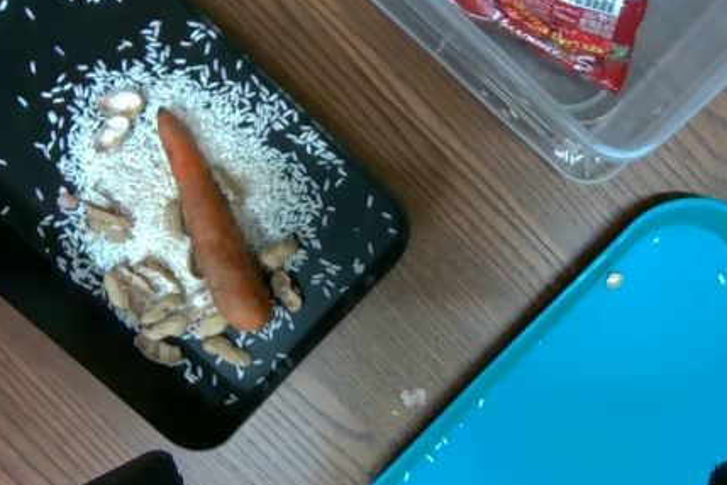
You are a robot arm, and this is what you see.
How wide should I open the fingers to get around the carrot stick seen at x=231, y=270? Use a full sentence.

To grasp the carrot stick seen at x=231, y=270, the gripper must open about 2.5 centimeters.

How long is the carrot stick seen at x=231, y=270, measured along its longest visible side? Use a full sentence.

The longest side of the carrot stick seen at x=231, y=270 is approximately 13.4 centimeters.

